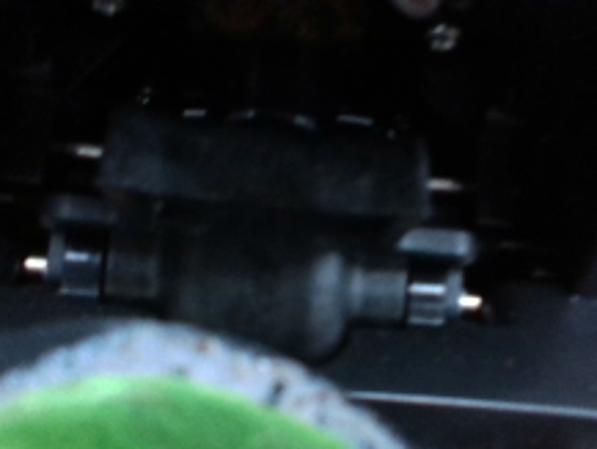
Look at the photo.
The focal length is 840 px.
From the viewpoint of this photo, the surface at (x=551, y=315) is 10.9 centimeters away.
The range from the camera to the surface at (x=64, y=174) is 12.4 centimeters.
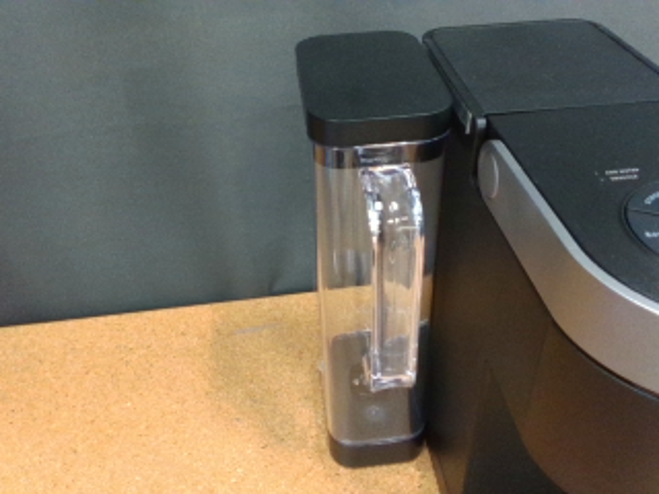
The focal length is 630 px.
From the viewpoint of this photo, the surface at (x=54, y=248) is 60.3 centimeters away.
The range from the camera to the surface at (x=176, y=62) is 52.3 centimeters.
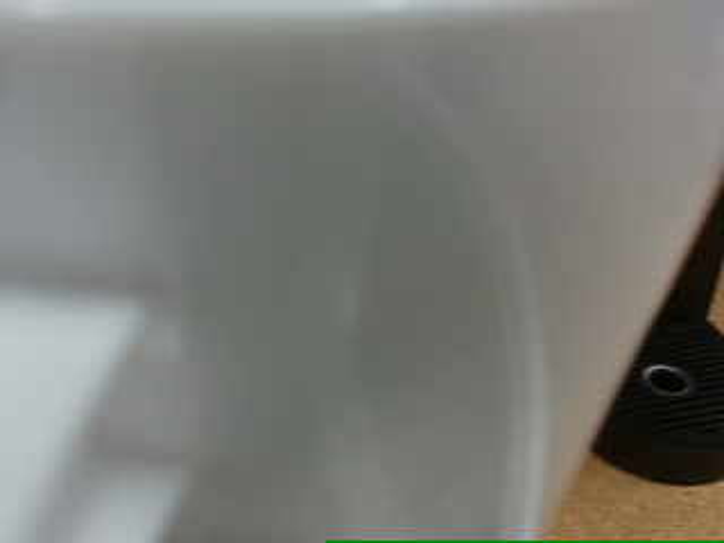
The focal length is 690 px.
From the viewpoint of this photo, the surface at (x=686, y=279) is 45.7 centimeters away.
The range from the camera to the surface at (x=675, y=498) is 39.2 centimeters.
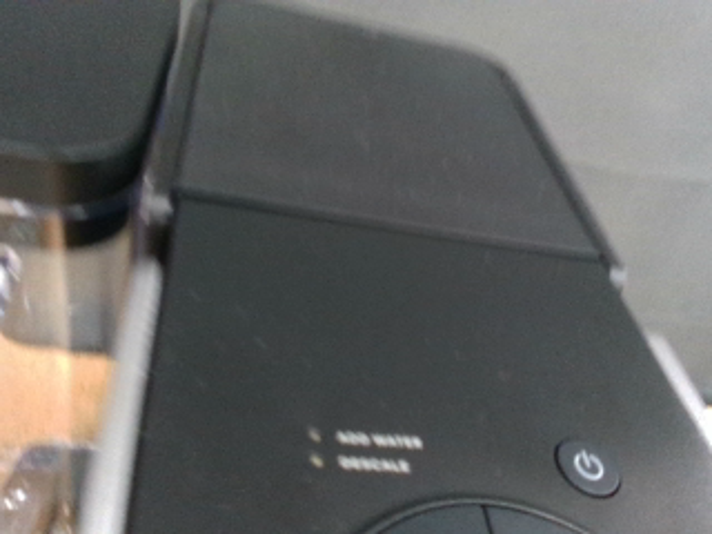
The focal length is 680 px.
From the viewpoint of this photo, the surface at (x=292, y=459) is 10.9 centimeters away.
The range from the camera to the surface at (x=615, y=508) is 11.8 centimeters.
